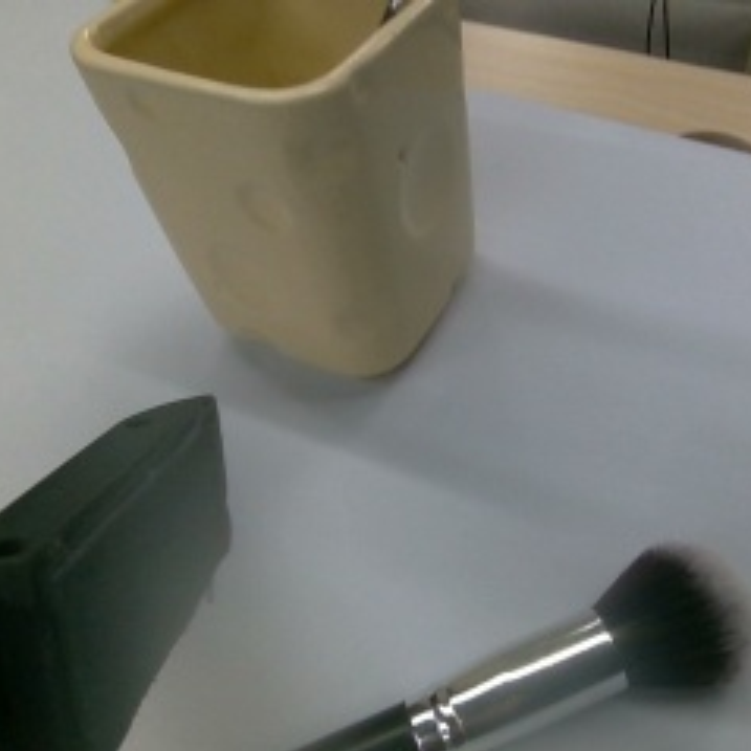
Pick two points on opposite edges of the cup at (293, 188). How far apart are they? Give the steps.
Actual span ≈ 9.8 cm
Edge pixels: (142, 188), (469, 188)
Span in the image = 469 - 142 = 327 px
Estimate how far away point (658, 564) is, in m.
0.167
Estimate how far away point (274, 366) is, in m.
0.242
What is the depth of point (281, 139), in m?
0.155
